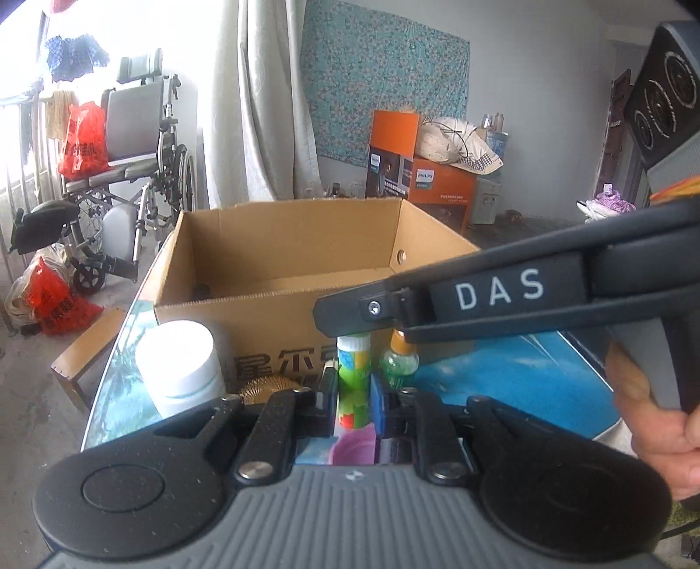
orange box position in the image ... (420, 179)
pixel of the blue tabletop ... (516, 385)
wheelchair position in the image ... (139, 175)
nearest pick (the point at (575, 206), the point at (420, 57)) ... The point at (420, 57)
